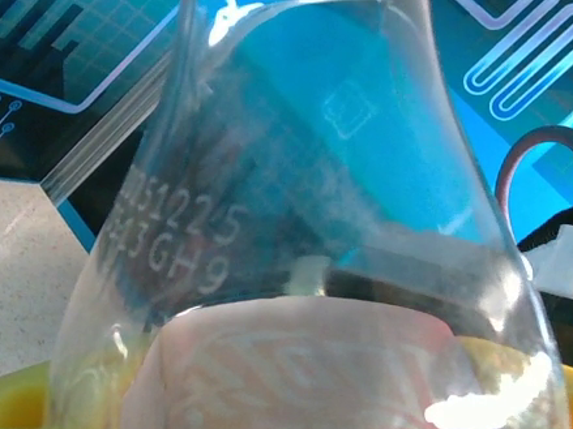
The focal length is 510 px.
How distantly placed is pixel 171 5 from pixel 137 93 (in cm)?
16.9

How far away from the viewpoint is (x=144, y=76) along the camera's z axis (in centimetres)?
85.0

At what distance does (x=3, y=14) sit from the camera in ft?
1.887

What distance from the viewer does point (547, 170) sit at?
2.391 ft

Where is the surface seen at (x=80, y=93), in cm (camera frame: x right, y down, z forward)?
(-31.8, -18.8, 77.6)

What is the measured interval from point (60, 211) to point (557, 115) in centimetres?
81.5

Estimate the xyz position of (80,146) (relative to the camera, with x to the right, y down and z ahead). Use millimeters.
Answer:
(-357, -118, 879)

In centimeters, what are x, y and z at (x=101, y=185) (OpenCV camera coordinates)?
(-32.9, -5.2, 90.6)

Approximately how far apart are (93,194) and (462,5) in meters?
0.696

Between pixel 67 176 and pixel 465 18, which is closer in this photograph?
pixel 465 18

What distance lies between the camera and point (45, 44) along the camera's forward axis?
0.652 meters

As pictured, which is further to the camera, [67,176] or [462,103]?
[67,176]

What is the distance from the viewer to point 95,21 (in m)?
0.679

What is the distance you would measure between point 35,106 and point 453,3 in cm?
64.6

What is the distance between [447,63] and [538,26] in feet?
0.466

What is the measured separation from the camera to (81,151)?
882 mm

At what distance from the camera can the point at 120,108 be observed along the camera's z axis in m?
0.862

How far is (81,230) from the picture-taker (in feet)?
2.921

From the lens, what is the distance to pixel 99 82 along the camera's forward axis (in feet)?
2.582

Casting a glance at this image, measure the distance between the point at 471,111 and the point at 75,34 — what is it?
0.580 m
